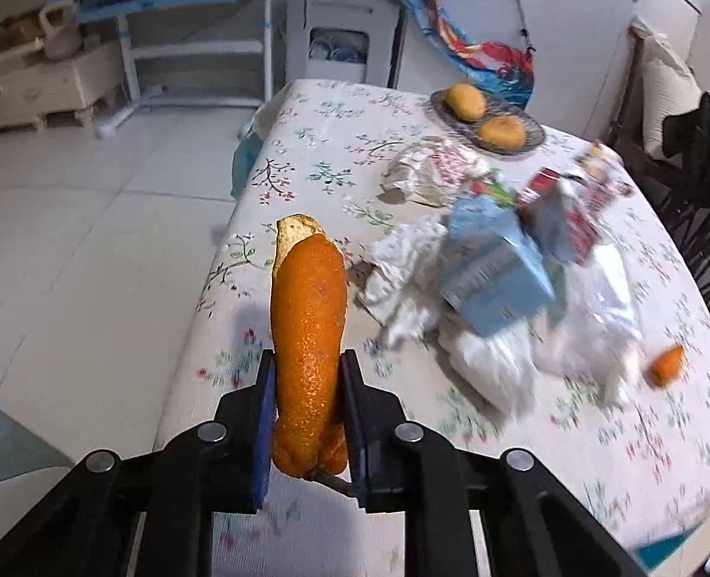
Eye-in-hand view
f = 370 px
In camera coordinates, the surface at <284, 459> has a depth of 9.4 cm.
From the viewpoint of this photo, the surface at <114, 417> is 53.2 cm away.
The depth of the surface at <491, 209> is 20.8 cm.
Seen from the camera, of the surface at <501, 227> and the surface at <45, 99> the further one is the surface at <45, 99>.
The distance from the camera to the surface at <360, 222> is 26.6 cm.
